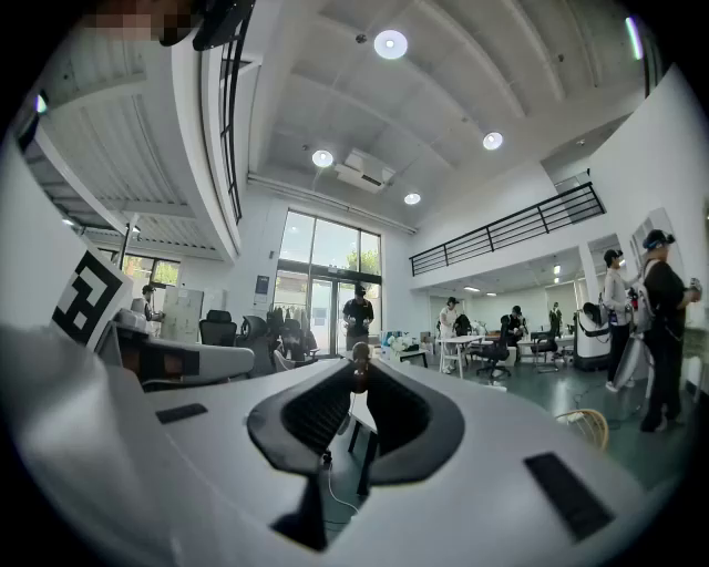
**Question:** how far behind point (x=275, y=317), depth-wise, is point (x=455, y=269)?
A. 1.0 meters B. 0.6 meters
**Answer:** A.

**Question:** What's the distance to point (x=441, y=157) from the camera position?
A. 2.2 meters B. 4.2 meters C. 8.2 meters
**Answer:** B.

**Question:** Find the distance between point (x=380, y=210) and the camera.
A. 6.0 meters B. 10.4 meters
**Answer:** A.

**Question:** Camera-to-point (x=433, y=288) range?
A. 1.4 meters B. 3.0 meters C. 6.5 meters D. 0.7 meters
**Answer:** C.

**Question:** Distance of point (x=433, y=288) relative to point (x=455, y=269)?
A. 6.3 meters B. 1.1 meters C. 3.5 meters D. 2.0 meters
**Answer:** D.

